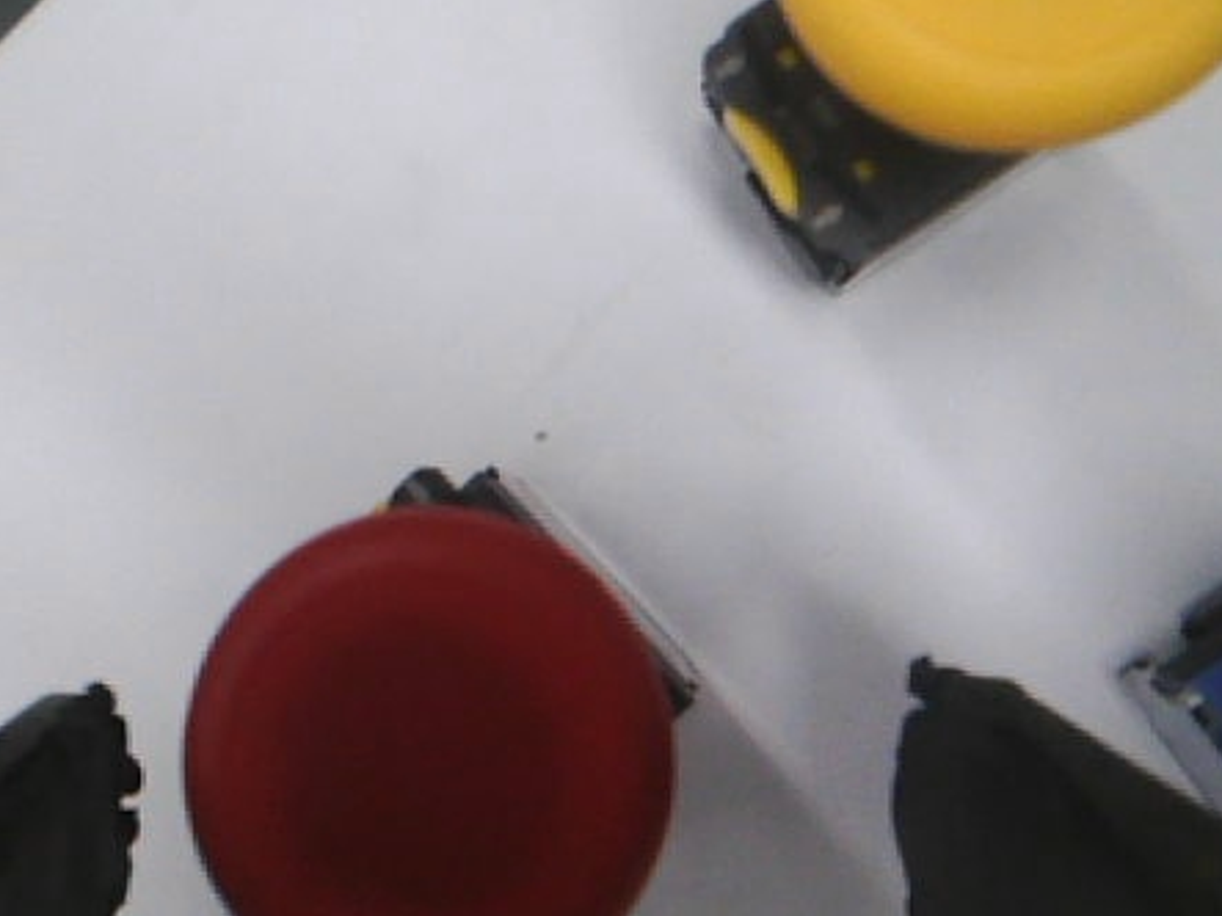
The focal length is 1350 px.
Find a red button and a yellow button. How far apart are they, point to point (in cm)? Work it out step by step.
Red button: at (431, 760), depth ≈ 10.3 cm
Yellow button: at (1008, 6), depth ≈ 9.9 cm
Difference across the image ≈ 7.0 cm
Depth difference = 10.3 − 9.9 = 0.4 cm
Straight-line distance = √(difference across the image² + depth difference²) = √(7.0² + 0.4²) = 7.0 cm
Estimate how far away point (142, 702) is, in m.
0.183
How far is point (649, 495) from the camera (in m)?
0.176
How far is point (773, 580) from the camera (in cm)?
17.4
